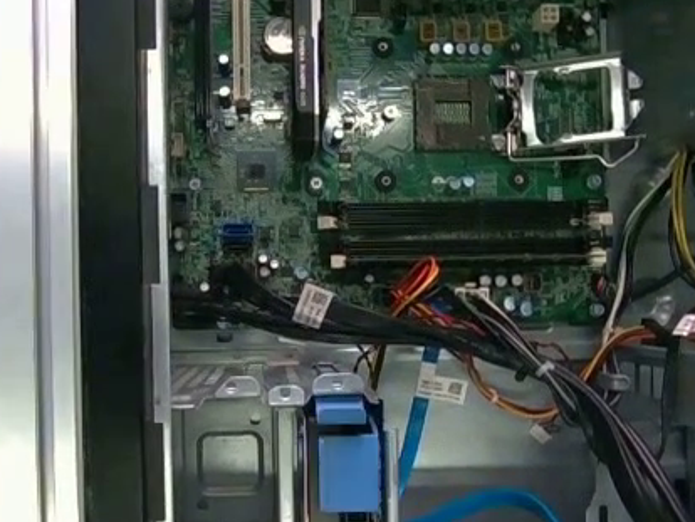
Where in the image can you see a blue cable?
(496, 497)

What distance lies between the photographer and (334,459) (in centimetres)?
22.4

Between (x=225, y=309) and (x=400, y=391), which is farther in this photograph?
(x=400, y=391)

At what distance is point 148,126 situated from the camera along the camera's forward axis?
8.36 inches

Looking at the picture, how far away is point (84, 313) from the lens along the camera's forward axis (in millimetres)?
201

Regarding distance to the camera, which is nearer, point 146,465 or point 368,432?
point 146,465

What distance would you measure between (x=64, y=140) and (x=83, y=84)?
186 mm

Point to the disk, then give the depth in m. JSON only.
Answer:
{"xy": [348, 467], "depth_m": 0.224}

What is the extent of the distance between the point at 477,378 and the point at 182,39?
24.4 cm

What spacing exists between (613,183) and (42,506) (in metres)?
0.376

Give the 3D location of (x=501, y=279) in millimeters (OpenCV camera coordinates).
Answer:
(82, 10, 367)

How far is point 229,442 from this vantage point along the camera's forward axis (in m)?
0.366

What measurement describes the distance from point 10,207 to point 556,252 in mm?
307

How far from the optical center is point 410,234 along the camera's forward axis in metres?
0.366

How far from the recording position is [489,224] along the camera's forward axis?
0.372 metres

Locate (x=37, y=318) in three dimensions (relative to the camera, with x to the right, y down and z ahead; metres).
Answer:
(-0.176, 0.032, 0.365)

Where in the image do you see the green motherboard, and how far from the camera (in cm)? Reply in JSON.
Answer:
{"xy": [432, 108], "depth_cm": 37.9}

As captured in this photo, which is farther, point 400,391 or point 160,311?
point 400,391

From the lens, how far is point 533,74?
0.381 m

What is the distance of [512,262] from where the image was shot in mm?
373
